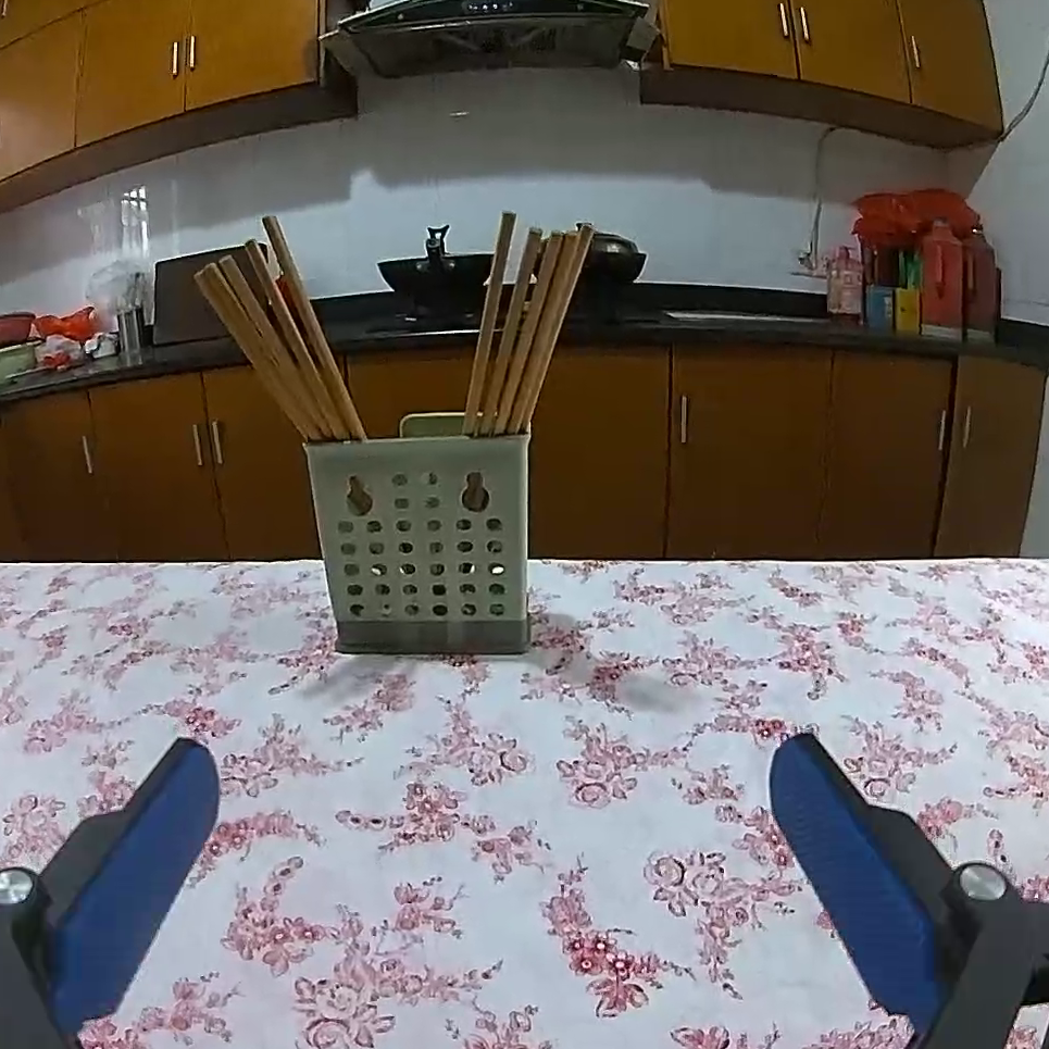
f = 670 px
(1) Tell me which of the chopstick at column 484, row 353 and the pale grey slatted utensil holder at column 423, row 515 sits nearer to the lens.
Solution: Between the chopstick at column 484, row 353 and the pale grey slatted utensil holder at column 423, row 515, the one closer to the camera is the chopstick.
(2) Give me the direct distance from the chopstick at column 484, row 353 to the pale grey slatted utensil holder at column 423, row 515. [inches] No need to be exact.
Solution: Taking depth into account, the chopstick at column 484, row 353 and the pale grey slatted utensil holder at column 423, row 515 are 4 inches apart.
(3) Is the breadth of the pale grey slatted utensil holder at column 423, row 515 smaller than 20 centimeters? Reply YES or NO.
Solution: YES
